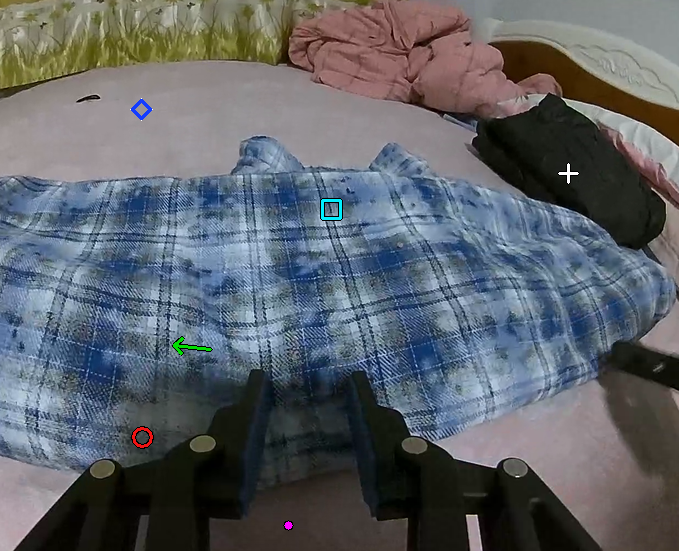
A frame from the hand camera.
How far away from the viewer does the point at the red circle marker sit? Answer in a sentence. The point at the red circle marker sits about 91 millimetres away.
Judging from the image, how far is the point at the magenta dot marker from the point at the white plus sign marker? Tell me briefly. 520 millimetres
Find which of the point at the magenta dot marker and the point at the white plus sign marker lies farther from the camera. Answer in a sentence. The point at the white plus sign marker is farther.
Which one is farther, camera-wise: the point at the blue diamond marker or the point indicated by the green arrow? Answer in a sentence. The point at the blue diamond marker lies farther out.
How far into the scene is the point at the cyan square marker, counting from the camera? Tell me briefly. Roughly 201 millimetres from the viewpoint.
